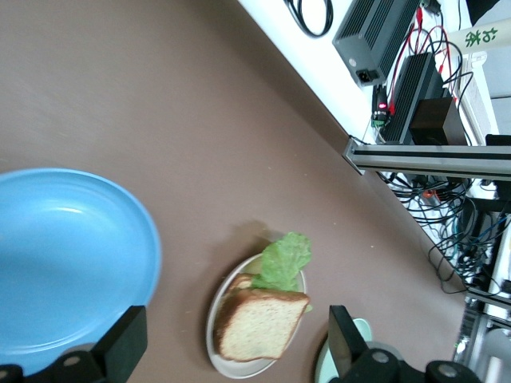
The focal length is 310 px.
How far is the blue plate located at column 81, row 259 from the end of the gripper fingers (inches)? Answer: 8.8
